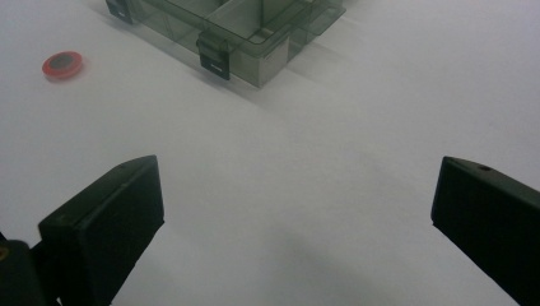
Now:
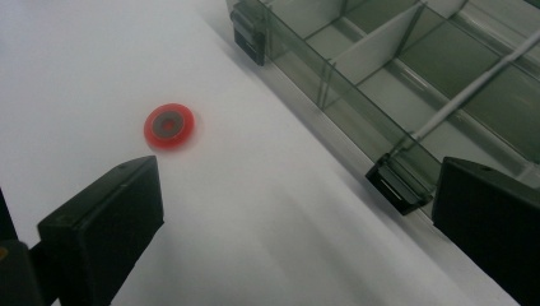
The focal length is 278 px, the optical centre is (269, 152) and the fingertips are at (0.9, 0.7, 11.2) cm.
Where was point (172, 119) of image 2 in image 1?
[65, 59]
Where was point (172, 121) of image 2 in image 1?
[65, 60]
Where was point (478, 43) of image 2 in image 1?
out of view
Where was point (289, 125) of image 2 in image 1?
[154, 54]
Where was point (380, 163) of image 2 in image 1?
[196, 43]
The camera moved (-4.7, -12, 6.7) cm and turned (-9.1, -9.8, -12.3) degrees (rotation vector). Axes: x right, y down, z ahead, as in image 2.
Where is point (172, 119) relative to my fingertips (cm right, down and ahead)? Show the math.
Match in image 1: (65, 59)
Lens distortion: small
Without the rotation = (65, 59) rotated by (9.1, 9.8, 12.3) degrees = (146, -18)
Disparity in y = -18 - 119 = -137 px
Pixels from centre = -18 - 152 = -170 px
Depth = (focal length * move down - pixels from centre * move ahead) / disparity = (278 * (-12) - (-170) * 6.7) / (-137) = (-3336 - (-1139)) / (-137) = -2197 / (-137) = 16.0 cm
Right of the camera = (x - centre x) * depth / focal length = (172 - 269) * 16.0 / 278 = -5.6 cm
Down from the camera = (y - centre y) * depth / focal length = (119 - 152) * 16.0 / 278 = -1.9 cm
From the fingertips = (right, down, depth) - fingertips = (-5.6, -1.9, 16.0) - (0.9, 0.7, 11.2) = (-6.5, -2.6, 4.8) cm
Would closing now pinch that exact spot? no
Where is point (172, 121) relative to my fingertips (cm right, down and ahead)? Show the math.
Match in image 1: (65, 60)
Lens distortion: small
Without the rotation = (65, 60) rotated by (9.1, 9.8, 12.3) degrees = (146, -16)
Disparity in y = -16 - 121 = -137 px
Pixels from centre = -16 - 152 = -168 px
Depth = (focal length * move down - pixels from centre * move ahead) / disparity = (278 * (-12) - (-168) * 6.7) / (-137) = (-3336 - (-1125.6)) / (-137) = -2210.4 / (-137) = 16.1 cm
Right of the camera = (x - centre x) * depth / focal length = (172 - 269) * 16.1 / 278 = -5.6 cm
Down from the camera = (y - centre y) * depth / focal length = (121 - 152) * 16.1 / 278 = -1.8 cm
From the fingertips = (right, down, depth) - fingertips = (-5.6, -1.8, 16.1) - (0.9, 0.7, 11.2) = (-6.5, -2.5, 4.9) cm
Would closing now pinch that exact spot? no
